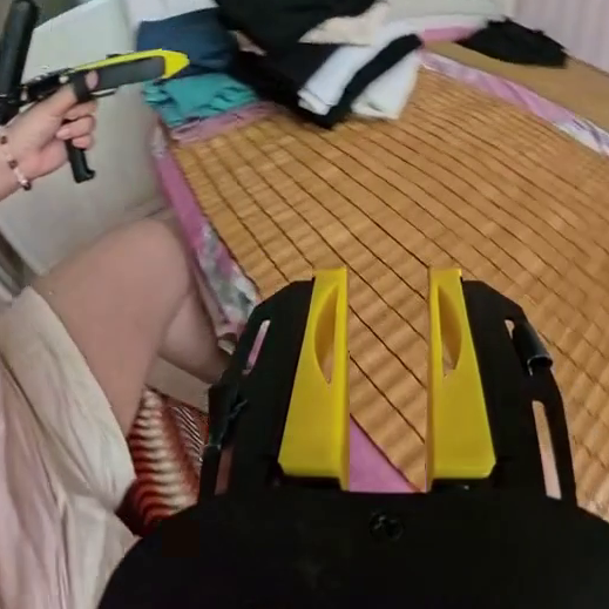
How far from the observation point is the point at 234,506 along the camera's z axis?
5.4 centimetres

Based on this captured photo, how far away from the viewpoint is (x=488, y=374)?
7.0 centimetres

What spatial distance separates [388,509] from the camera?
0.159ft

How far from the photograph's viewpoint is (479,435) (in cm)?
6.0

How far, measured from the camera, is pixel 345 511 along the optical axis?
5.0 centimetres

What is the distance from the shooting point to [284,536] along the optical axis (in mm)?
48

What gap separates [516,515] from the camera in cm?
4.1

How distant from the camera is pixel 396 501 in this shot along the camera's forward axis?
0.049 m

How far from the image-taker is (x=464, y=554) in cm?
4.0

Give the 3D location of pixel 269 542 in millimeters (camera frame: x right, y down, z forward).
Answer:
(-8, 39, 48)
